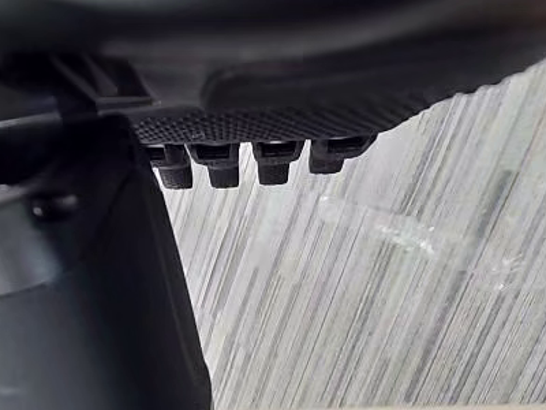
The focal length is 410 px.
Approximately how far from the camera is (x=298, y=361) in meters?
0.930

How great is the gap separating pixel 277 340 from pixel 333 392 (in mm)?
195

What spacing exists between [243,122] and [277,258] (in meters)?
1.005

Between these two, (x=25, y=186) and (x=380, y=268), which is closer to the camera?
(x=25, y=186)

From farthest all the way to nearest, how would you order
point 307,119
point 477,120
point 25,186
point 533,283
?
1. point 477,120
2. point 533,283
3. point 307,119
4. point 25,186

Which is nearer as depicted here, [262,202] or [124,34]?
[124,34]

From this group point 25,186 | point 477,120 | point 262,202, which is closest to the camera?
point 25,186

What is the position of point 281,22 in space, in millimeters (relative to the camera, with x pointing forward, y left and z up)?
(50, -1, 21)

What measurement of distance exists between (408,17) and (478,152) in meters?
0.786

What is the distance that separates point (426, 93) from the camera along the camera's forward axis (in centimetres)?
6.5

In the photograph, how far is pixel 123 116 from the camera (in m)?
0.064

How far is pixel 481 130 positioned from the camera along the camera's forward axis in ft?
2.526

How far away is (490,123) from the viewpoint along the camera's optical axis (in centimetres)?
76.1

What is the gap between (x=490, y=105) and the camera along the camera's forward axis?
770 millimetres

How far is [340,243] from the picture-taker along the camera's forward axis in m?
0.929

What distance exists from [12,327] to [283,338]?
3.220 feet

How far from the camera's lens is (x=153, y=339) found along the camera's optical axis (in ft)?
0.208

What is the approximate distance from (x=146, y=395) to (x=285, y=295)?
968mm

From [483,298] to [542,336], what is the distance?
0.093 meters

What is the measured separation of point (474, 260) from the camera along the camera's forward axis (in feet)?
2.347

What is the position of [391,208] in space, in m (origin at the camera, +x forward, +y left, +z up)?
(0.863, -0.234, -0.009)

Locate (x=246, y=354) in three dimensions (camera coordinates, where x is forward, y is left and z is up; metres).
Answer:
(1.062, 0.068, -0.395)

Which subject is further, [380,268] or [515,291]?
[380,268]
